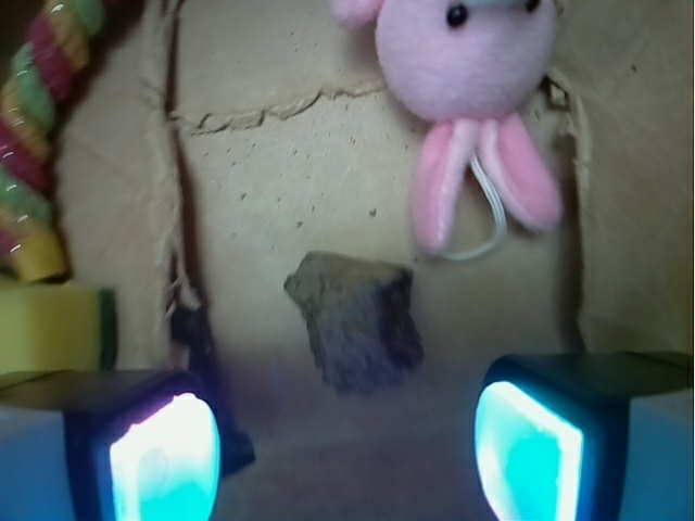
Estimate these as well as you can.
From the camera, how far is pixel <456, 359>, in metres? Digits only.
0.094
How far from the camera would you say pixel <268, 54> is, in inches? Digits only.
3.9
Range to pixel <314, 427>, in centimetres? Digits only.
9.9
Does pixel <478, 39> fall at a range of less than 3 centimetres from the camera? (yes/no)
No.
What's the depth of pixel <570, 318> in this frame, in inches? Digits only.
3.6
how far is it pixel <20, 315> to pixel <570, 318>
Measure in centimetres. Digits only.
13.5
